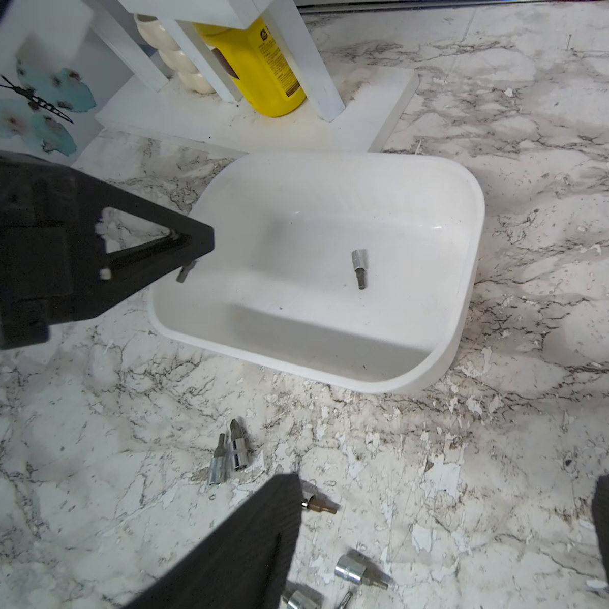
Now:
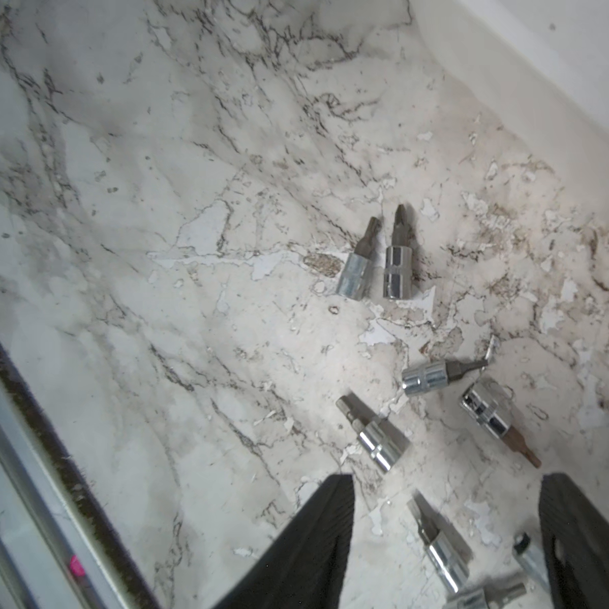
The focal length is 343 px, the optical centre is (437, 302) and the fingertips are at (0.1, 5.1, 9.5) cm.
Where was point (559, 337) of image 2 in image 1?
[328, 437]
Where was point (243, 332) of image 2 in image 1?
[161, 546]
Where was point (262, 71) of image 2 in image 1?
[154, 395]
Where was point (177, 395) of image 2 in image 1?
out of view
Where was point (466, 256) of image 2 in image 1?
[273, 425]
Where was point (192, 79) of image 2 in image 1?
[116, 419]
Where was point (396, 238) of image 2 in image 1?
[233, 436]
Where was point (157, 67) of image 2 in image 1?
[96, 424]
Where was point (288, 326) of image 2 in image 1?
[188, 524]
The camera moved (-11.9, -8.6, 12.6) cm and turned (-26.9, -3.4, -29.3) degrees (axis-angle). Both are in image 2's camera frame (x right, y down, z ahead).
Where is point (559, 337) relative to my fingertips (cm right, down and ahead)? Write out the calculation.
Same point in image 1: (328, 437)
Lens distortion: small
Without the rotation = (328, 437) rotated by (26.9, 3.4, 29.3) degrees = (343, 214)
Shift in x = 343 − 559 = -216 px
Pixels from centre = 343 − 437 = -94 px
Depth = (focal length × move right − pixels from centre × move ahead) / shift = (343 × (-11.9) − (-94) × 12.6) / (-216) = (-4081.7 − (-1184.4)) / (-216) = -2897.3 / (-216) = 13.4 cm
Right of the camera = (x − centre x) × depth / focal length = (559 − 437) × 13.4 / 343 = 4.8 cm
Down from the camera = (y − centre y) × depth / focal length = (337 − 302) × 13.4 / 343 = 1.4 cm
Offset = (right, down, depth) − fingertips = (4.8, 1.4, 13.4) − (0.1, 5.1, 9.5) = (4.7, -3.7, 3.9) cm
Between the fingers? no
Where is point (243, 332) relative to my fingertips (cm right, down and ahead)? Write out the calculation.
Same point in image 1: (161, 546)
Lens distortion: small, but non-square pixels can throw off triangulation
Depth by eye ≈ 15.5 cm
Right of the camera = (x − centre x) × depth / focal length = (243 − 437) × 15.5 / 343 = -8.8 cm
Down from the camera = (y − centre y) × depth / focal length = (332 − 302) × 15.5 / 343 = 1.4 cm
Offset = (right, down, depth) − fingertips = (-8.8, 1.4, 15.5) − (0.1, 5.1, 9.5) = (-8.9, -3.7, 6.0) cm
Between the fingers? no
